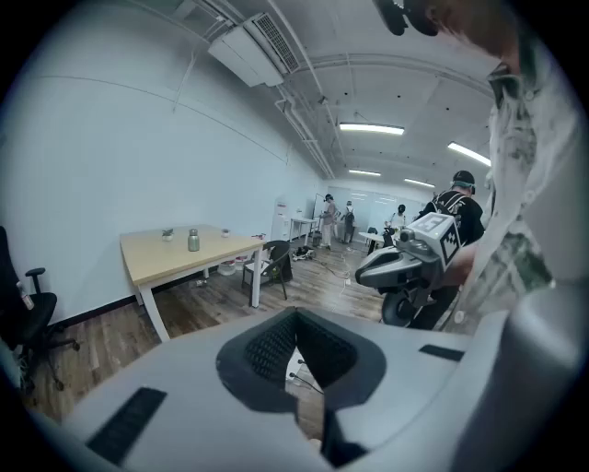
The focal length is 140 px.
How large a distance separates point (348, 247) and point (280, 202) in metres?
3.031

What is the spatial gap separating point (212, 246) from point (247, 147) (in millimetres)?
1951

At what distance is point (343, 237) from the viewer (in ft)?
17.972

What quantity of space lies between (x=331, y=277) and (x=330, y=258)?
3.419ft

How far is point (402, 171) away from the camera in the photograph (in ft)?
16.201

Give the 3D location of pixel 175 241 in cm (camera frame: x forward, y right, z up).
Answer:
(88.2, -91.8, -4.5)

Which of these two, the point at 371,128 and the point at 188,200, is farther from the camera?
the point at 371,128

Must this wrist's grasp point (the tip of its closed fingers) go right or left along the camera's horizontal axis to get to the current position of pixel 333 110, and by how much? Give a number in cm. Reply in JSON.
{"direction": "right", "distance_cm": 101.9}

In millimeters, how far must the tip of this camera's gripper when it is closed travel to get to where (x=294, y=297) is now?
1810

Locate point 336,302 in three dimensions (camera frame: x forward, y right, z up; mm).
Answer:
(1725, 572, -900)

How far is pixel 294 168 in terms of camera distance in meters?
3.754

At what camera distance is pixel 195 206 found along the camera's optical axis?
153.7 cm

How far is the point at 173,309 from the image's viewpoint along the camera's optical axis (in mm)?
1081

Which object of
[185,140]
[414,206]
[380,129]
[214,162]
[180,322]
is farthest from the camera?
[414,206]

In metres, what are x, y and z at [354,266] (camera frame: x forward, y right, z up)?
(3.096, 1.441, -0.729)

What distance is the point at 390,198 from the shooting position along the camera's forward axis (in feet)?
17.285

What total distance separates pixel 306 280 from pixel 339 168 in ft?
18.812

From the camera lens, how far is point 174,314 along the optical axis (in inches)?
40.19

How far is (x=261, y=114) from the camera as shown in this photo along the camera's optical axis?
2.088m

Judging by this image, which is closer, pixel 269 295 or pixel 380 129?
pixel 269 295

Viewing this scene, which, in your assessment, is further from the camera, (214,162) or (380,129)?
(380,129)

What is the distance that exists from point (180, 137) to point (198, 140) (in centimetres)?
23.6

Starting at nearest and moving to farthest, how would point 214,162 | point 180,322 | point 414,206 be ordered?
point 180,322 < point 214,162 < point 414,206

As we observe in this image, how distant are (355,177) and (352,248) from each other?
129.80 inches

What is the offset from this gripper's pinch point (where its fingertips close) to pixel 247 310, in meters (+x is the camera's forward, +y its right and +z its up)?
(1.269, -0.523, -0.761)

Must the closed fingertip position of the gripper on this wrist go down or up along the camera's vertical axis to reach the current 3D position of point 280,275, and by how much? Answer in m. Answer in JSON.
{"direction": "down", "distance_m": 0.413}

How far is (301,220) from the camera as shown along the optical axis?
158.81 inches
